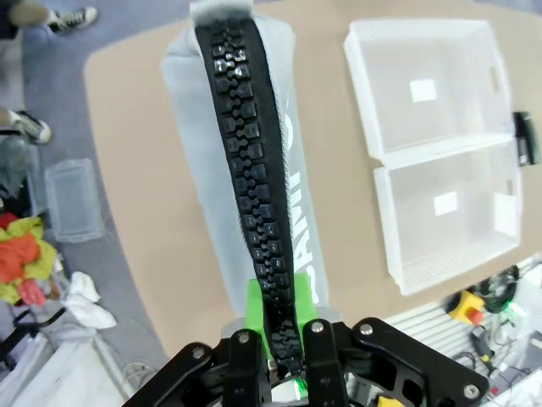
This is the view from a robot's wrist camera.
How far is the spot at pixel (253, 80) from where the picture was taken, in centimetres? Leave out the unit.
11.8
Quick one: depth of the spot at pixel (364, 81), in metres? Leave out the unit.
0.447
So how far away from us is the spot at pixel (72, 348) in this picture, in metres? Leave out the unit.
1.351
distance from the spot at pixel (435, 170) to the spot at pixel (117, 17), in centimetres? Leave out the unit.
140.3
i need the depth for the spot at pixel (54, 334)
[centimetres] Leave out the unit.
139.5
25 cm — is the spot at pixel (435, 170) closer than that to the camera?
No.
